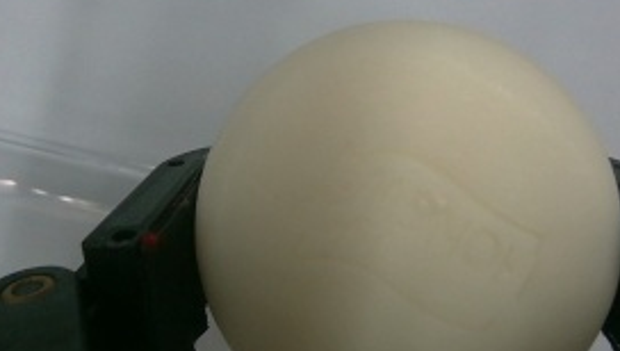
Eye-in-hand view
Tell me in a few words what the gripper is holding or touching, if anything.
A round, cream-coloured object, possibly soap

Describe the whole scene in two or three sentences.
A smooth, round, cream-coloured object with a faint embossed wavy design fills much of the view, with dark gripper parts on either side of it. The background is a plain pale grey surface, with a clear, shiny edge visible at the left.

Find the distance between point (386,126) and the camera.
6.7cm.

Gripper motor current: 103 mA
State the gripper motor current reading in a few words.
103 mA

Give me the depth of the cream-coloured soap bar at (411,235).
6.7cm.

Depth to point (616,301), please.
7.9cm.

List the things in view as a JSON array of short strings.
["round cream-coloured object with embossed design", "dark gripper parts", "clear shiny edge", "pale grey background surface"]

